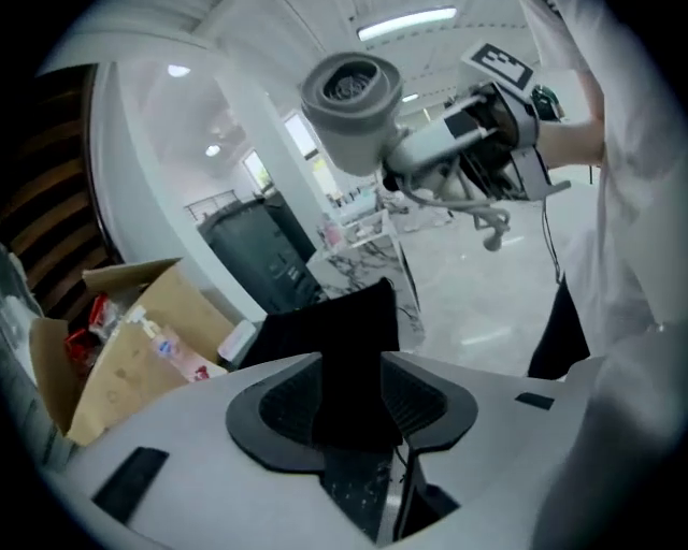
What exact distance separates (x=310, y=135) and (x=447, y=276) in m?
5.621

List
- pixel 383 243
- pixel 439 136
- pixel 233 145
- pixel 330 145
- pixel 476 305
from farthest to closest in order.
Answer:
pixel 233 145 → pixel 476 305 → pixel 383 243 → pixel 330 145 → pixel 439 136

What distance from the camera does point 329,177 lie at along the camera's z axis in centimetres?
481.5

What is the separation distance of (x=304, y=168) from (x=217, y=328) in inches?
48.33

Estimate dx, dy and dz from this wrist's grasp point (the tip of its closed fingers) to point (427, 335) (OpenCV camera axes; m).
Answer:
(0.521, 0.371, 0.895)

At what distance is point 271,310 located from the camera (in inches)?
38.71

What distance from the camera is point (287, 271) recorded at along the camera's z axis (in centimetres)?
112.7

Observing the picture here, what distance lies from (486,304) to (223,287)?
5.097ft

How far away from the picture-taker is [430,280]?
136.8cm

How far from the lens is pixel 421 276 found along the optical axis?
1456 millimetres

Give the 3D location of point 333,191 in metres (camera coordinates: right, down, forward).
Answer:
(-0.516, -2.716, 5.059)

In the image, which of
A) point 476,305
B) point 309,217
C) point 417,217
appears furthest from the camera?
point 417,217

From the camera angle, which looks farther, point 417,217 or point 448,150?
point 417,217

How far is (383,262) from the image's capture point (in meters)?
0.755

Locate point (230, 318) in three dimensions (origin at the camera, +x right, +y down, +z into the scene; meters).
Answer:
(-0.618, 0.236, 0.723)

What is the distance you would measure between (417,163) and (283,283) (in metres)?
1.091

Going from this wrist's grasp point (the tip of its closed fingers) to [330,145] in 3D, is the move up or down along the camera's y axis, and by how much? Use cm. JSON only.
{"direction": "up", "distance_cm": 17.0}

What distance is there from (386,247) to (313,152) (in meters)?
5.481

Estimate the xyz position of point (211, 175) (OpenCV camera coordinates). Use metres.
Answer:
(-4.742, -3.367, 4.086)

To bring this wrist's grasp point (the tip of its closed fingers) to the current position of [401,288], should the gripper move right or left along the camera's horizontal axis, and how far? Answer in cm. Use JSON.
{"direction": "right", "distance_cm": 26.4}

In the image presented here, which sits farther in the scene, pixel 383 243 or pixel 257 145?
pixel 257 145

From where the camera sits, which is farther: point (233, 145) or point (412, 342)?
point (233, 145)

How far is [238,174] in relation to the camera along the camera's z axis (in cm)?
478.2

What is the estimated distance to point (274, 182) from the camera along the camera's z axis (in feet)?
3.713

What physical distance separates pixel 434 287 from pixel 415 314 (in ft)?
1.672

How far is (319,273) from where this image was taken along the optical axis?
86.7 cm

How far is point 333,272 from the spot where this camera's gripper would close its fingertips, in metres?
0.740
